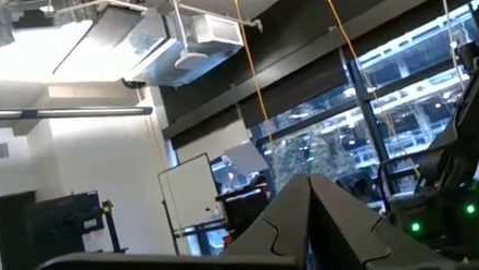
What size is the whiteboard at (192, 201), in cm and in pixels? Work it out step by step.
Real span ~ 77.4 cm
Opposite edges: (182, 163), (198, 223)
Span in pixels = sqrt((198 - 182)**2 + (223 - 163)**2) = 62 px
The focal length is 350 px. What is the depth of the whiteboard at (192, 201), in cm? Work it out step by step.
Distance = focal length * real span / span in pixels = 350 * 77.4 / 62 = 436.9 cm
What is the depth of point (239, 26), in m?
3.890
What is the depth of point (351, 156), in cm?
358.5
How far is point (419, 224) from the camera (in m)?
0.497
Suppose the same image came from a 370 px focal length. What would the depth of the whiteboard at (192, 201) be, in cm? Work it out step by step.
Distance = focal length * real span / span in pixels = 370 * 77.4 / 62 = 461.9 cm
